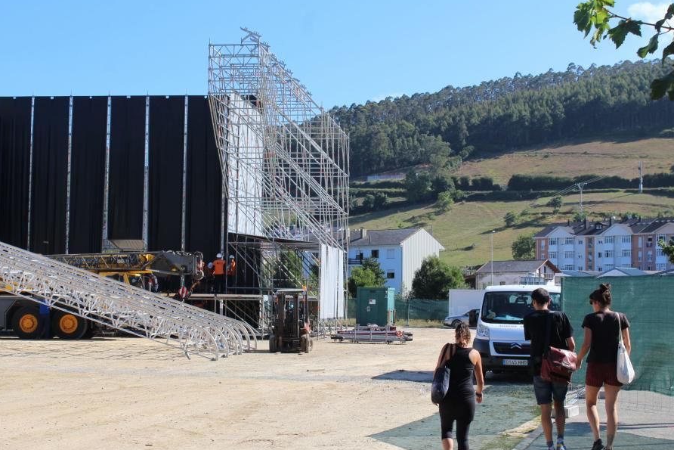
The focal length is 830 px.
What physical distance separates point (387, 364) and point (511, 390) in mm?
6957

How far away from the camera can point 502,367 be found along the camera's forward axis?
16.7m

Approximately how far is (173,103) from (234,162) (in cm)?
414

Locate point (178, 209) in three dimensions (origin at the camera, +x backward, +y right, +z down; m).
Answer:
(-36.84, -7.00, -0.67)

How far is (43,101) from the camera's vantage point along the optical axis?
38.5m

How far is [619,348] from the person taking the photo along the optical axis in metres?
8.60

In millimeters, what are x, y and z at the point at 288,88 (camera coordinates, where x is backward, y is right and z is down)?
(-35304, -2063, -5756)

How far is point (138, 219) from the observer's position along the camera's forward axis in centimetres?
3737

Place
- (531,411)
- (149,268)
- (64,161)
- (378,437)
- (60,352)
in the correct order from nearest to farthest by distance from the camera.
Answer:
(378,437) < (531,411) < (60,352) < (149,268) < (64,161)

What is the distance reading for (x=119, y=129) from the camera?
37813 millimetres

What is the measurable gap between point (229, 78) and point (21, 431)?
24278 mm

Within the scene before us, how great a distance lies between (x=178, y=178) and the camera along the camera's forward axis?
121 feet

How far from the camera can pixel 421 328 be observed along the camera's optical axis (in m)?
47.6

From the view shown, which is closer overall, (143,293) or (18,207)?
(143,293)

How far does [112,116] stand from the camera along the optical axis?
124 ft

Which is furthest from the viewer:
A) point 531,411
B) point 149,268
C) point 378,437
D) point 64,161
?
point 64,161

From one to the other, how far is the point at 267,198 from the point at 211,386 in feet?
70.3

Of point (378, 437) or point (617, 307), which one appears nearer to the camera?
point (378, 437)

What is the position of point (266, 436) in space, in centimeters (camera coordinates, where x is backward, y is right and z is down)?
(-1044, -89, 266)

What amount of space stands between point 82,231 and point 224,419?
91.5 ft

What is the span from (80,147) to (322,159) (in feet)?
36.3

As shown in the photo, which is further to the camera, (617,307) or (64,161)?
(64,161)

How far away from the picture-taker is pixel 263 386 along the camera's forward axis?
16385 mm
